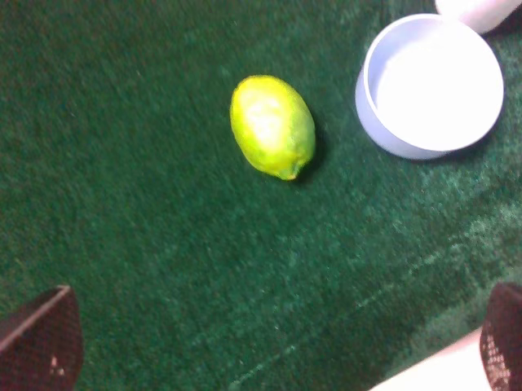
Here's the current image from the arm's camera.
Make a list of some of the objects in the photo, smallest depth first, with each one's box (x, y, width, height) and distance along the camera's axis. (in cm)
- green lime: [230, 75, 86, 105], 36.7 cm
- white plastic bowl: [356, 14, 148, 146], 44.1 cm

